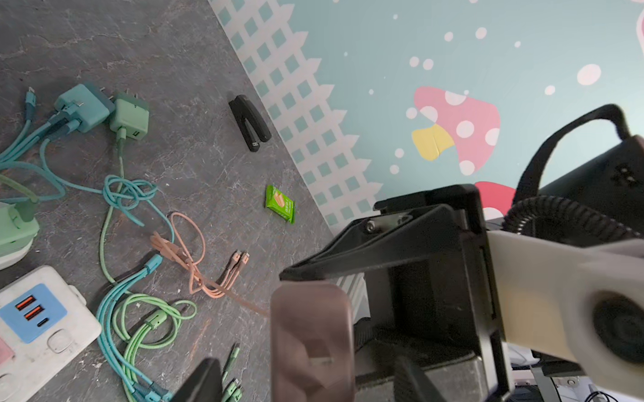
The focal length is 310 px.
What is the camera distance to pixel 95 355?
11.29 inches

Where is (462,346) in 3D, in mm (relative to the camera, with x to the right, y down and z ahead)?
(67, 65, 150)

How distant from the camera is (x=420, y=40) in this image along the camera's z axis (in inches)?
24.25

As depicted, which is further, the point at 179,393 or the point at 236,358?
the point at 236,358

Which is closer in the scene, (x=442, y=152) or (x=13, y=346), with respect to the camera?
(x=13, y=346)

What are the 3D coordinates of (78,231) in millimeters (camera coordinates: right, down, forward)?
(-262, 30, 311)

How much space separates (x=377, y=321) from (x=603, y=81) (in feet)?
2.04

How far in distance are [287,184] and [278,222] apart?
4.18 inches

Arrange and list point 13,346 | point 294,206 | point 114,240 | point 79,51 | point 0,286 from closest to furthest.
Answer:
1. point 13,346
2. point 0,286
3. point 114,240
4. point 79,51
5. point 294,206

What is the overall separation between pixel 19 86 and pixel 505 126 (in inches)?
29.24

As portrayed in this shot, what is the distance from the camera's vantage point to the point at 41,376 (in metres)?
0.23

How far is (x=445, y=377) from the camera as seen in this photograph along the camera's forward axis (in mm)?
135

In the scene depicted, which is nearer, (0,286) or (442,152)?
(0,286)

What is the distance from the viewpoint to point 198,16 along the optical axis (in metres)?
0.62

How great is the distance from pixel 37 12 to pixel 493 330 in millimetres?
551

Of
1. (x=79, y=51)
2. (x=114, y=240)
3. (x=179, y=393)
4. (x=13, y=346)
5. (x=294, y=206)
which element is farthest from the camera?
(x=294, y=206)

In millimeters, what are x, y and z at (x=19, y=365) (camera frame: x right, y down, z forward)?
(-234, 119, 221)

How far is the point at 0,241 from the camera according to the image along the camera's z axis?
20.6cm

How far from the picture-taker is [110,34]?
43.1 cm

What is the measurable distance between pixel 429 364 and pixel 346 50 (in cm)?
64.8

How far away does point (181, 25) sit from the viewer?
0.57 metres

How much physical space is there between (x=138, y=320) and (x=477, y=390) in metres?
0.34

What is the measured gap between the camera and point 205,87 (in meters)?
0.56
